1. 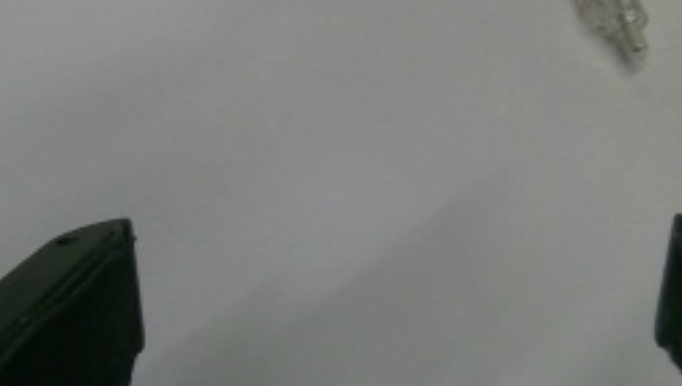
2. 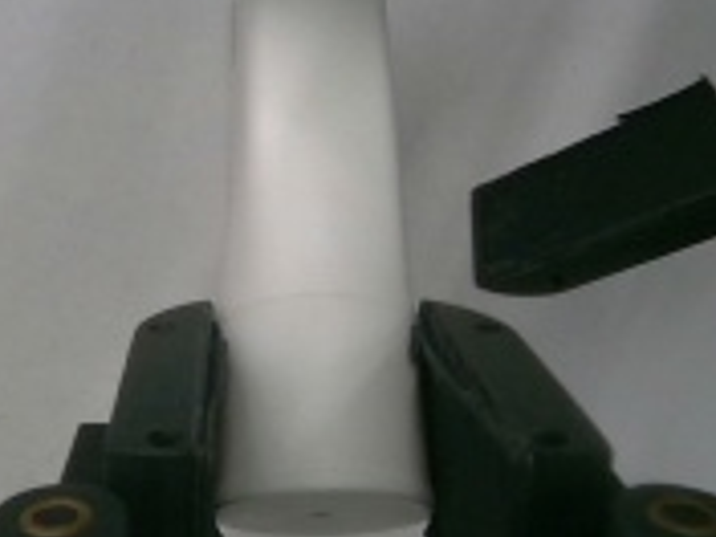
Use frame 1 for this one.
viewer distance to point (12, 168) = 14.4 cm.
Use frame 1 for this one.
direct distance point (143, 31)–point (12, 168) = 5.2 cm.
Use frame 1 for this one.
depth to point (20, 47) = 16.1 cm.
